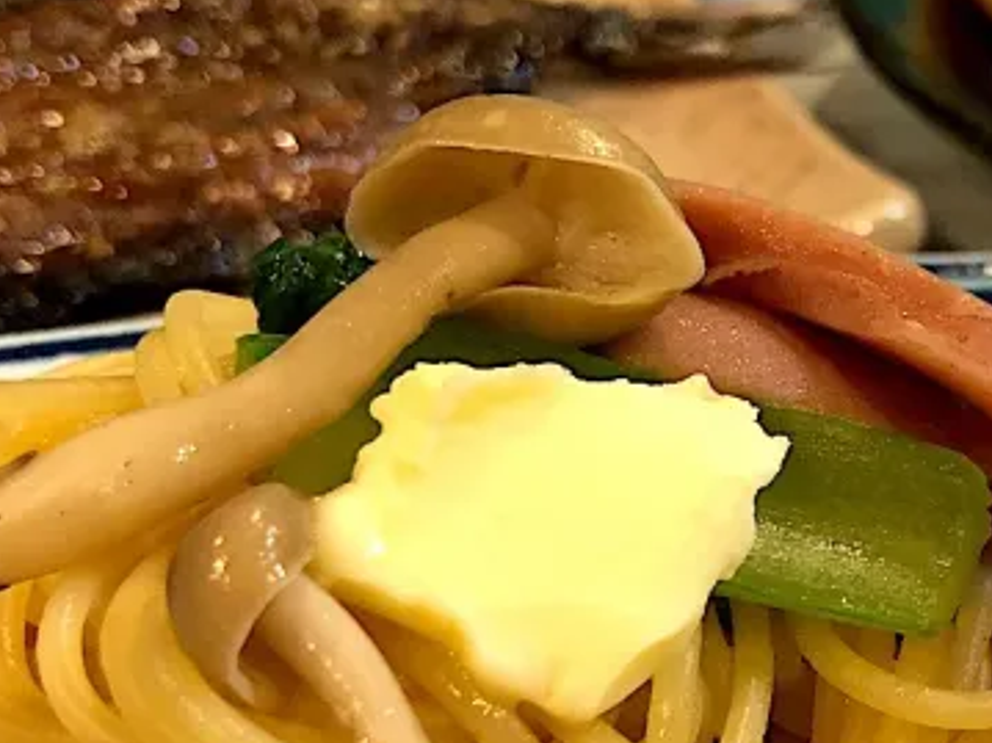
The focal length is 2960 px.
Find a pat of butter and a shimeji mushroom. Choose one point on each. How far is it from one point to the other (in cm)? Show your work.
Pat of butter: at (548, 523), depth ≈ 21.9 cm
Shimeji mushroom: at (437, 255), depth ≈ 23.1 cm
Difference in the image plane ≈ 2.3 cm
Depth difference = 23.1 − 21.9 = 1.2 cm
Straight-line distance = √(difference in the image plane² + depth difference²) = √(2.3² + 1.2²) = 2.6 cm
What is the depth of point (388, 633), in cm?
22.3
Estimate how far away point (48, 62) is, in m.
0.369
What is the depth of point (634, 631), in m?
0.217
